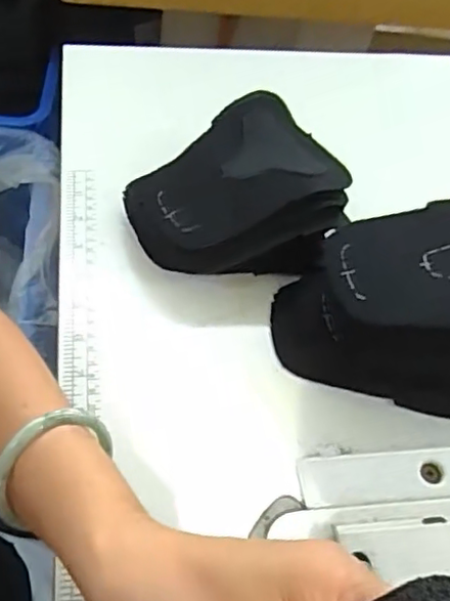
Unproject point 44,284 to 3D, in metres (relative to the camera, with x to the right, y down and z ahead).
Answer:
(-0.184, -0.017, 0.618)

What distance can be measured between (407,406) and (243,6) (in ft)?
1.606

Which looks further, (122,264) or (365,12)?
(365,12)

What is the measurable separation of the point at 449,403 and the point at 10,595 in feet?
1.146

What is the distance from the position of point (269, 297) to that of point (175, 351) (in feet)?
0.268

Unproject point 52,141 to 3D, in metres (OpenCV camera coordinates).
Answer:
(-0.207, -0.189, 0.721)

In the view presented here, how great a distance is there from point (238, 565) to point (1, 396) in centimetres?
14.9

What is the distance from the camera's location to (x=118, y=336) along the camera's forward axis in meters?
0.412

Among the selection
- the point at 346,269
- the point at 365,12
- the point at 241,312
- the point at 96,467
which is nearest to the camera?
the point at 96,467

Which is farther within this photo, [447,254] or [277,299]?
[277,299]

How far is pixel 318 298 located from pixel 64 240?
185 millimetres

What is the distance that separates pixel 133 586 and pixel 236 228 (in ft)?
0.818

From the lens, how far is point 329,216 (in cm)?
42.8

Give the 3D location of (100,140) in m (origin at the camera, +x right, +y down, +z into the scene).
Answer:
(-0.128, -0.163, 0.623)

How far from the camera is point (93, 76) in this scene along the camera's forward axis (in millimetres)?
585

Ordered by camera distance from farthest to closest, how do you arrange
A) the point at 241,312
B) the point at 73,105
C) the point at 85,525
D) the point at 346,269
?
the point at 73,105
the point at 241,312
the point at 346,269
the point at 85,525

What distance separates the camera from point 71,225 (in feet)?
1.484

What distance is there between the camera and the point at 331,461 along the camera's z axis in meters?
0.393

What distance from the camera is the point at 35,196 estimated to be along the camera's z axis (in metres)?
0.668

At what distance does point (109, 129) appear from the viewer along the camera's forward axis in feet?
2.031

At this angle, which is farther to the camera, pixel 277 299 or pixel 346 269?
pixel 277 299

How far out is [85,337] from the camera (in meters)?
0.406

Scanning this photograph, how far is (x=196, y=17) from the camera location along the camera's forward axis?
0.714m
